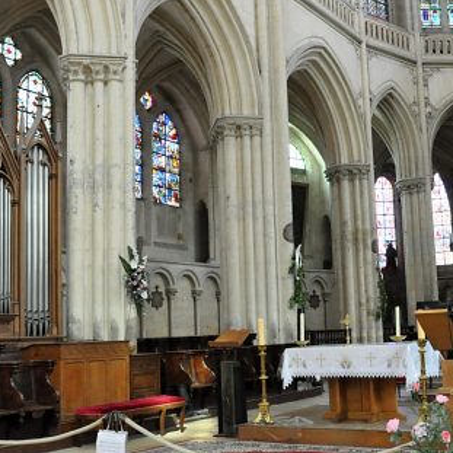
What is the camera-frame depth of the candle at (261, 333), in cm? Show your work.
Opposite edges: (260, 316), (262, 346)
True span parallel to the image plane ≈ 29.5 cm
Apparent span = √((262 − 260)² + (346 − 316)²) = 30 px
Focal length ≈ 780 px
Depth = focal length × true span / apparent span = 780 × 29.5 / 30 = 767.0 cm
